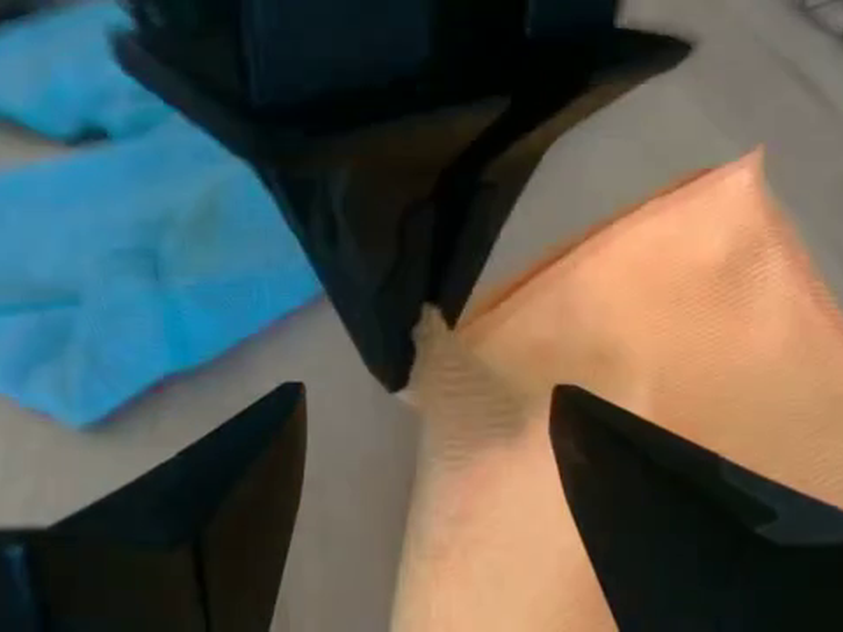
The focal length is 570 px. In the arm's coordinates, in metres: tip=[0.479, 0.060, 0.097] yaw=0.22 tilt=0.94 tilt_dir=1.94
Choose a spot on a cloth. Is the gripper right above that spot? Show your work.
Cloth: pixel (74, 272)
Going straight down, the gripper lands at: (476, 523)
Error right in the picture ≈ -0.179 m
Error up in the picture ≈ 0.120 m
Picture right, in the arm's axes = (cos(yaw), sin(yaw)) = (cos(0.22), sin(0.22)) = (0.976, 0.218)
Picture up, in the arm's axes = (-sin(yaw), cos(yaw)) = (-0.218, 0.976)
Move = error right * picture right + error up * picture up = -0.179 * (0.976, 0.218) + 0.120 * (-0.218, 0.976) = (-0.201, 0.078) m
Goal = tip + move = (0.479, 0.060) + (-0.201, 0.078) = (0.278, 0.138) m
Length of the move = sqrt((-0.201)^2 + 0.078^2) = 0.216 m
Lined up (within 0.02 m)? 0.216 >= 0.02, so no
